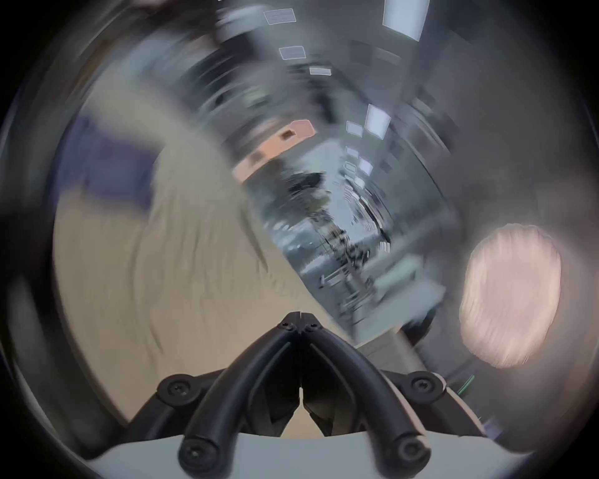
| point 416,266 depth value | 357.1 cm. |
| point 217,301 distance to camera | 46.3 cm. |
| proximity winner point 176,241 vs point 221,221 | Point 176,241. |
